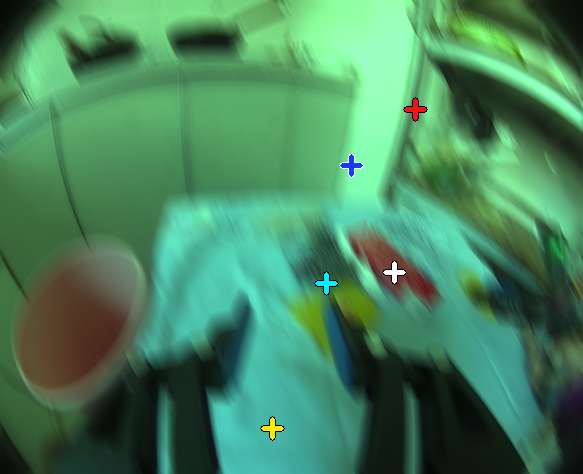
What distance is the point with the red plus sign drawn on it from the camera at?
I'd say 0.388m.
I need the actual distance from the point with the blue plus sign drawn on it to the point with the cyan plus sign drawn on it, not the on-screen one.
That's roughly 0.979m.
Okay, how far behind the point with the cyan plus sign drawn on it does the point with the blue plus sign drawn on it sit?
About 0.826m further away.
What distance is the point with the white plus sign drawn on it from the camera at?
0.238m, roughly.
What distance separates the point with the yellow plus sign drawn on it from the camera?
The camera is 0.123m from the point with the yellow plus sign drawn on it.
